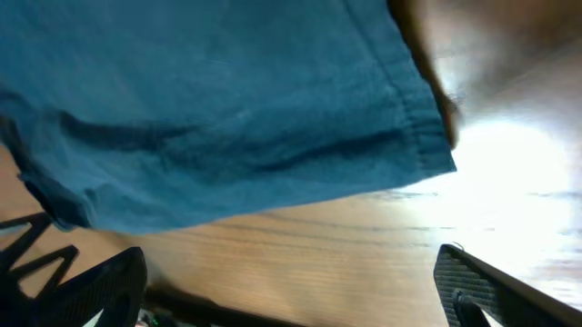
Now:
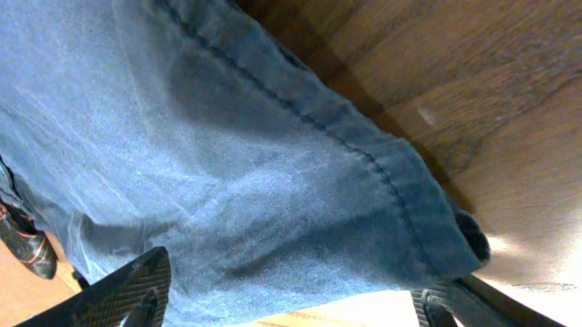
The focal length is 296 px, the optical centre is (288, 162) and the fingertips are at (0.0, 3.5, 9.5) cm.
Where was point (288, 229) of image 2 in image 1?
[318, 138]
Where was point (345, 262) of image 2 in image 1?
[366, 161]
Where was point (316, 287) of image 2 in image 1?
[338, 178]
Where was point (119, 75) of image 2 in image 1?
out of view
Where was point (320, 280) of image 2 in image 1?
[343, 173]
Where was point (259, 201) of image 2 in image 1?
[294, 115]
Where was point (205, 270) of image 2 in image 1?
[230, 166]
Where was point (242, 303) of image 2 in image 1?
[264, 192]
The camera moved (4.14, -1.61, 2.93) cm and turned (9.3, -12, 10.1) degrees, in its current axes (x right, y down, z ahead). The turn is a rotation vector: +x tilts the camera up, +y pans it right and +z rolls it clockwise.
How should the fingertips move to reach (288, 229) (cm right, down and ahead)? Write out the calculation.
In image 1: (318, 138)
Lens distortion: small
Corrected for the turn = (318, 138) rotated by (-9.3, 12, -10.1) degrees = (382, 175)
Parallax in x = 382 - 288 = 94 px
Pixels from centre = 382 - 288 = 94 px
Depth = (focal length * move right - pixels from centre * move ahead) / parallax = (296 * 4.14 - 94 * 2.93) / 94 = (1225.44 - 275.42) / 94 = 950.02 / 94 = 10.1 cm
Right of the camera = (x - centre x) * depth / focal length = (288 - 288) * 10.1 / 296 = 0.0 cm
Down from the camera = (y - centre y) * depth / focal length = (229 - 162) * 10.1 / 296 = 2.3 cm
Offset = (right, down, depth) - fingertips = (0.0, 2.3, 10.1) - (0.0, 3.5, 9.5) = (0.0, -1.2, 0.6) cm
Would the fingertips close on that exact spot? maybe
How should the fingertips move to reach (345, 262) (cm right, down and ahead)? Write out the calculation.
In image 1: (366, 161)
Lens distortion: small
Corrected for the turn = (366, 161) rotated by (-9.3, 12, -10.1) degrees = (441, 190)
Parallax in x = 441 - 345 = 96 px
Pixels from centre = 441 - 288 = 153 px
Depth = (focal length * move right - pixels from centre * move ahead) / parallax = (296 * 4.14 - 153 * 2.93) / 96 = (1225.44 - 448.29) / 96 = 777.15 / 96 = 8.1 cm
Right of the camera = (x - centre x) * depth / focal length = (345 - 288) * 8.1 / 296 = 1.6 cm
Down from the camera = (y - centre y) * depth / focal length = (262 - 162) * 8.1 / 296 = 2.7 cm
Offset = (right, down, depth) - fingertips = (1.6, 2.7, 8.1) - (0.0, 3.5, 9.5) = (1.6, -0.8, -1.4) cm
Would the fingertips close on that exact spot? maybe
